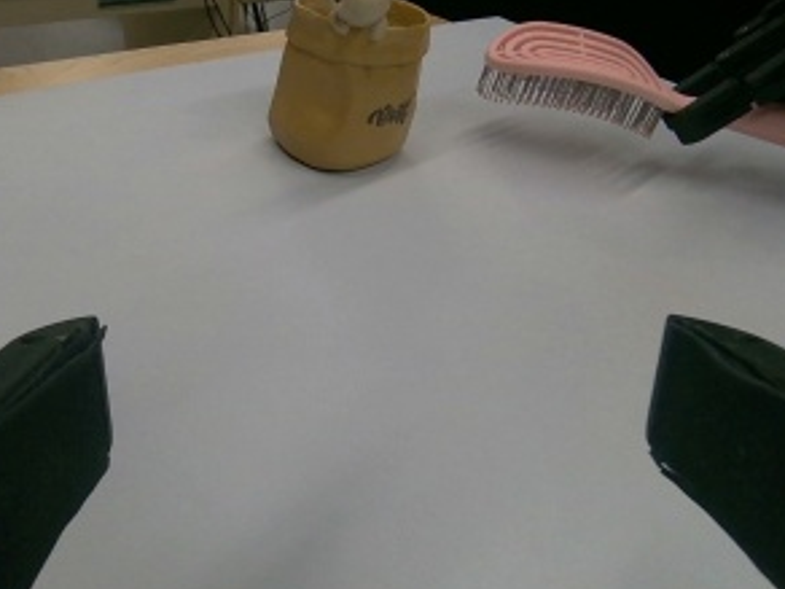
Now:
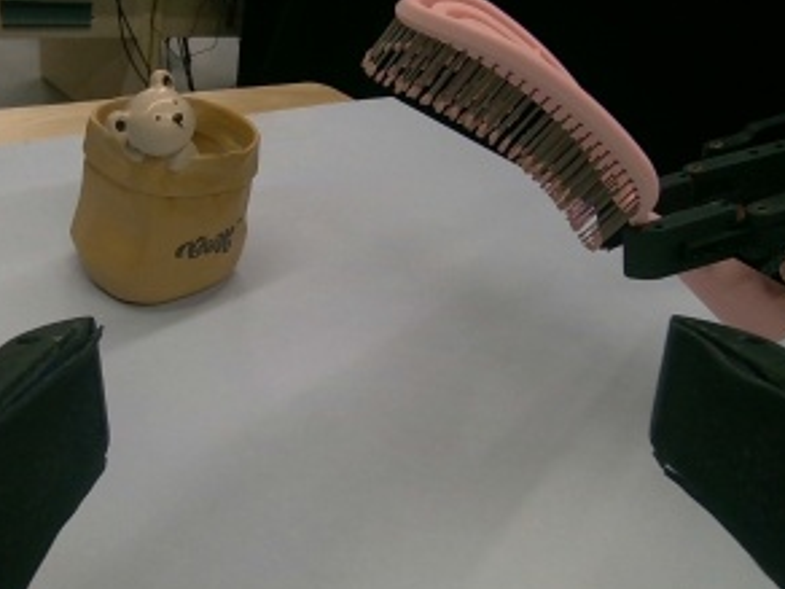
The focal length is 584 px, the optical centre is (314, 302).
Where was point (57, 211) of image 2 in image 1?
[242, 111]
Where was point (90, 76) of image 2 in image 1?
hidden
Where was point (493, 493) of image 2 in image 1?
[667, 302]
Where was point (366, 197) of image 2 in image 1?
hidden
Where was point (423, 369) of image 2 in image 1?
[583, 219]
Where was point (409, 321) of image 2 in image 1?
[562, 185]
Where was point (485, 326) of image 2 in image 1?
[631, 190]
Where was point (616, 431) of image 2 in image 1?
[773, 265]
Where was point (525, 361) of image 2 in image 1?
[675, 215]
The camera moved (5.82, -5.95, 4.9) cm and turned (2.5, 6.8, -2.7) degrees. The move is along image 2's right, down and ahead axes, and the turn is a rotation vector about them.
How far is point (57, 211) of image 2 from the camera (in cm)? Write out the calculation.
Match in image 1: (242, 111)
Lens distortion: small
Corrected for the turn = (242, 111) rotated by (-2.5, -6.8, 2.7) degrees = (180, 130)
Parallax in x = 180 - 57 = 123 px
Pixels from centre = 180 - 314 = -134 px
Depth = (focal length · move right - pixels from centre · move ahead) / parallax = (584 · 5.82 - (-134) · 4.9) / 123 = (3398.88 - (-656.6)) / 123 = 4055.48 / 123 = 33.0 cm
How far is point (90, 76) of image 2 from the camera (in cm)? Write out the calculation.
Match in image 1: hidden, so can't triangulate
Depth by eye ≈ 177.1 cm
